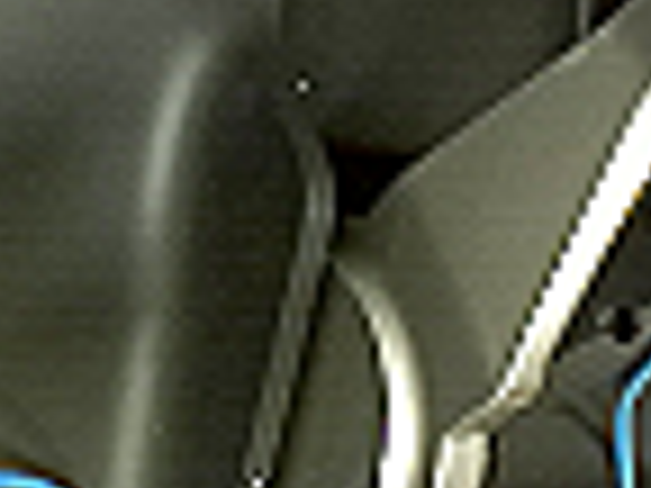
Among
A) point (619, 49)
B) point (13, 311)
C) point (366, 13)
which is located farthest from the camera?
point (366, 13)

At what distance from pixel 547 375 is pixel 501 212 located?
4.5 centimetres

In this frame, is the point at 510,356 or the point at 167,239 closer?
the point at 510,356

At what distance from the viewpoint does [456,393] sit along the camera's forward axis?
21.7 cm

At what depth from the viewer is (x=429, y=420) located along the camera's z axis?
0.223m

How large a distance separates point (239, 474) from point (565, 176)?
5.46 inches

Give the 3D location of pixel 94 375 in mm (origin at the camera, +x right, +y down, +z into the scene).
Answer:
(-72, 41, 250)

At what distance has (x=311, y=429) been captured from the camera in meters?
0.258

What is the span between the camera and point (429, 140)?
13.74 inches

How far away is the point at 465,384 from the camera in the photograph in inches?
8.47

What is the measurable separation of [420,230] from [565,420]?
0.250 feet

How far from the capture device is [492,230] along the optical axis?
212 mm

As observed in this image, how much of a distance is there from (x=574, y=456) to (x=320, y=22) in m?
0.181

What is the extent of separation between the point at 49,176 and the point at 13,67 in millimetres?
31

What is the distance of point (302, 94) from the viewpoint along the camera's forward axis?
0.311 metres

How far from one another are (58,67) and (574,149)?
142 mm

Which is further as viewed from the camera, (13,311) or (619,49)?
(13,311)

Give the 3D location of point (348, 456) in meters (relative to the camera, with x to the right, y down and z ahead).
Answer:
(0.007, 0.065, 0.242)

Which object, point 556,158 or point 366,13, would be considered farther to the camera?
point 366,13

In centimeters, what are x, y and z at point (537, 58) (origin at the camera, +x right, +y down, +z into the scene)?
(9.7, -8.4, 37.7)

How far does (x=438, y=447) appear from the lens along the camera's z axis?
0.726 ft

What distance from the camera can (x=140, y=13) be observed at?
0.796 ft

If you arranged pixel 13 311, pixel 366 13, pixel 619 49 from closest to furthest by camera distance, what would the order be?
pixel 619 49 < pixel 13 311 < pixel 366 13
